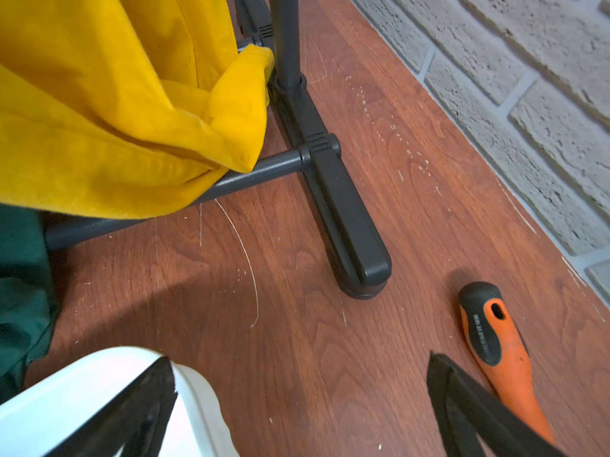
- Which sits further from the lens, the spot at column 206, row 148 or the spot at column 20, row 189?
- Of the spot at column 20, row 189 and the spot at column 206, row 148, the more remote from the camera is the spot at column 206, row 148.
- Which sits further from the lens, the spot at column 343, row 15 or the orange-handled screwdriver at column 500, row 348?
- Of the orange-handled screwdriver at column 500, row 348 and the spot at column 343, row 15, the more remote from the camera is the spot at column 343, row 15.
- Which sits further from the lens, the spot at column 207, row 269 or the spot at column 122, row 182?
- Of the spot at column 122, row 182 and the spot at column 207, row 269, the more remote from the camera is the spot at column 207, row 269.
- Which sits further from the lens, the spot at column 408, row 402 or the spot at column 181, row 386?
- Of the spot at column 181, row 386 and the spot at column 408, row 402, the more remote from the camera is the spot at column 408, row 402.
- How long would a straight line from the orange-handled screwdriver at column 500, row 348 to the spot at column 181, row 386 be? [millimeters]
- Between the orange-handled screwdriver at column 500, row 348 and the spot at column 181, row 386, the distance is 190 millimeters.
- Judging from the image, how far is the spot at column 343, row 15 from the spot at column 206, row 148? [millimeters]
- Measured point to point, the spot at column 343, row 15 and the spot at column 206, row 148 are 328 millimeters apart.
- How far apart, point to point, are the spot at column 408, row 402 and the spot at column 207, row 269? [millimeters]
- As the crow flies, the spot at column 408, row 402 to the spot at column 207, row 269 is 176 millimeters.
